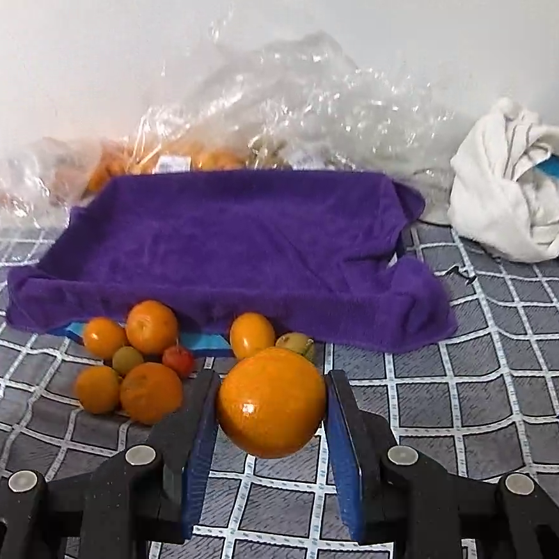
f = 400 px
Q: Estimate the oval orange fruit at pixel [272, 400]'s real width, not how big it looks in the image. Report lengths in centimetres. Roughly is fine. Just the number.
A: 3
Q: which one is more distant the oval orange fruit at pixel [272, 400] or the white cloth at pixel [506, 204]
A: white cloth
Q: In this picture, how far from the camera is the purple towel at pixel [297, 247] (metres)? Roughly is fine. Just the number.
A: 0.37
